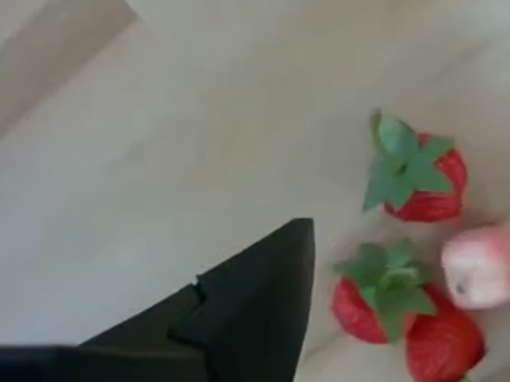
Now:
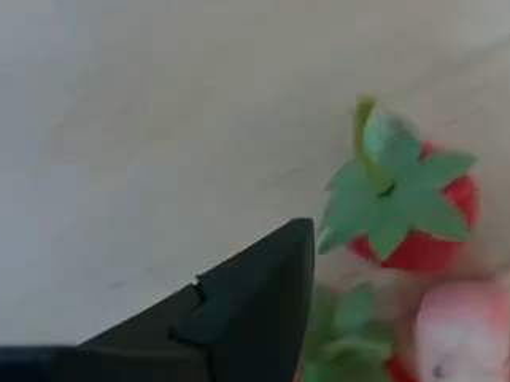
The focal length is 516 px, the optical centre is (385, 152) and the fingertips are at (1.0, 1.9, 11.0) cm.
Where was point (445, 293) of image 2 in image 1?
[463, 235]
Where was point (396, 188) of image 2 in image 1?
[407, 167]
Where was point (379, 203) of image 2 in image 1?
[397, 178]
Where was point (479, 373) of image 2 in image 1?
[489, 286]
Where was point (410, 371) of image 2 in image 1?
[443, 292]
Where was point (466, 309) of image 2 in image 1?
[479, 246]
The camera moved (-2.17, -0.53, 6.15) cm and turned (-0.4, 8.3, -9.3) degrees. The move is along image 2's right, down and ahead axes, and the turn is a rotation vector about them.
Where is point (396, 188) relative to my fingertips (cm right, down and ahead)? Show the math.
Same point in image 1: (407, 167)
Lens distortion: small
Corrected for the turn = (407, 167) rotated by (0.4, -8.3, 9.3) degrees = (330, 161)
Parallax in x = 330 - 396 = -66 px
Pixels from centre = 330 - 385 = -55 px
Depth = (focal length × move right - pixels from centre × move ahead) / parallax = (516 × (-2.17) - (-55) × 6.15) / (-66) = (-1119.72 - (-338.25)) / (-66) = -781.47 / (-66) = 11.8 cm
Right of the camera = (x - centre x) × depth / focal length = (396 - 385) × 11.8 / 516 = 0.3 cm
Down from the camera = (y - centre y) × depth / focal length = (188 - 152) × 11.8 / 516 = 0.8 cm
From the fingertips = (right, down, depth) - fingertips = (0.3, 0.8, 11.8) - (1.0, 1.9, 11.0) = (-0.7, -1.1, 0.8) cm
Would closing now pinch that exact spot? maybe
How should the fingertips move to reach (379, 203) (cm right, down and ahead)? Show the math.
Same point in image 1: (397, 178)
Lens distortion: small
Corrected for the turn = (397, 178) rotated by (0.4, -8.3, 9.3) degrees = (318, 170)
Parallax in x = 318 - 379 = -61 px
Pixels from centre = 318 - 385 = -67 px
Depth = (focal length × move right - pixels from centre × move ahead) / parallax = (516 × (-2.17) - (-67) × 6.15) / (-61) = (-1119.72 - (-412.05)) / (-61) = -707.67 / (-61) = 11.6 cm
Right of the camera = (x - centre x) × depth / focal length = (379 - 385) × 11.6 / 516 = -0.1 cm
Down from the camera = (y - centre y) × depth / focal length = (203 - 152) × 11.6 / 516 = 1.1 cm
From the fingertips = (right, down, depth) - fingertips = (-0.1, 1.1, 11.6) - (1.0, 1.9, 11.0) = (-1.1, -0.8, 0.6) cm
Would closing now pinch that exact spot? maybe
